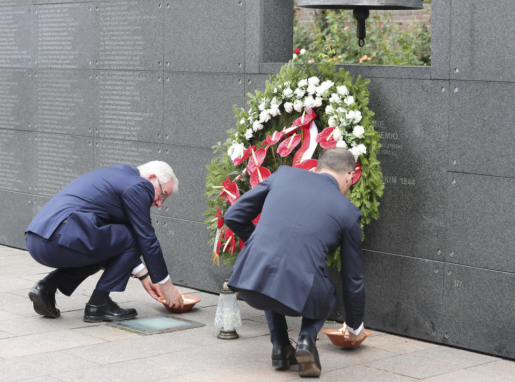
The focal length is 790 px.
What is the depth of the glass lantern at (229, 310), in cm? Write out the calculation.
Endpoints: (226, 280), (226, 339)
Actual size ≈ 37.8 cm
Apparent size = 339 − 280 = 59 px
Distance = focal length × actual size ÷ apparent size = 790 × 37.8 ÷ 59 = 506.1 cm
